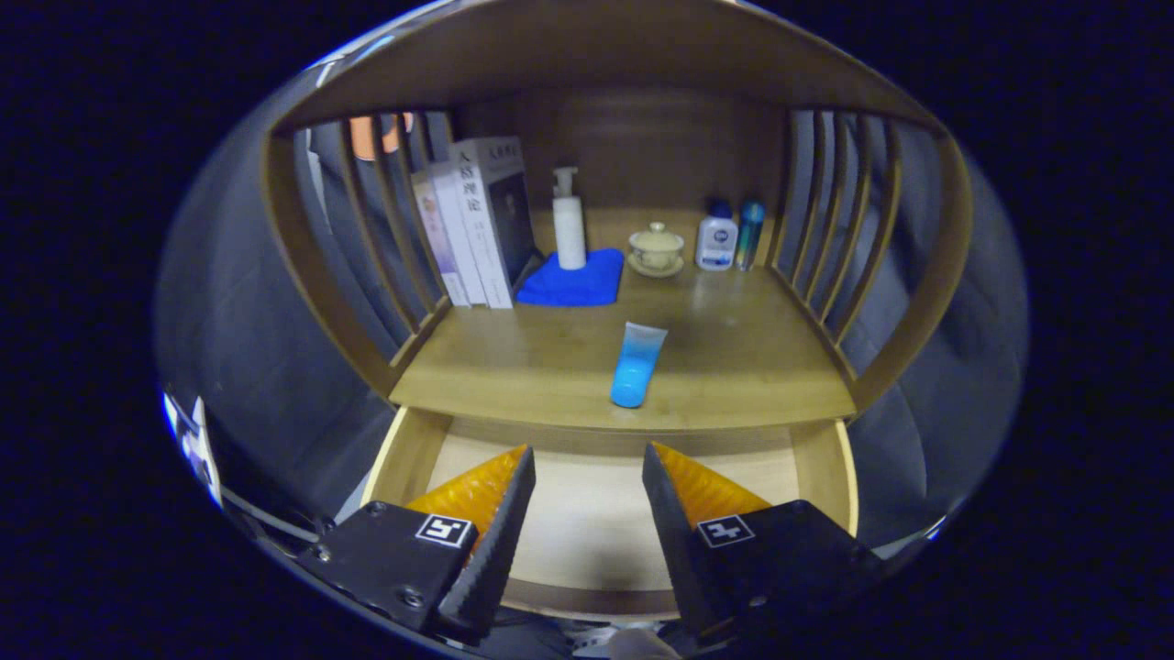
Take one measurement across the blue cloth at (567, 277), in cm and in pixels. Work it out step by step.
Actual size: about 13.3 cm
Endpoints: (527, 279), (619, 276)
Size in pixels = sqrt((619 - 527)^2 + (279 - 276)^2) = 92 px
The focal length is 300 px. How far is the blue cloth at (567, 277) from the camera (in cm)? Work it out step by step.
Distance = focal length * actual size / size in pixels = 300 * 13.3 / 92 = 43.4 cm
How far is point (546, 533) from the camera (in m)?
0.255
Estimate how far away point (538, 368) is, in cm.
30.4
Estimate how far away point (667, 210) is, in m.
0.411
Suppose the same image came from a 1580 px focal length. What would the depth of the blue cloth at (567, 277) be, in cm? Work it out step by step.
Distance = focal length * actual size / size in pixels = 1580 * 13.3 / 92 = 228.4 cm
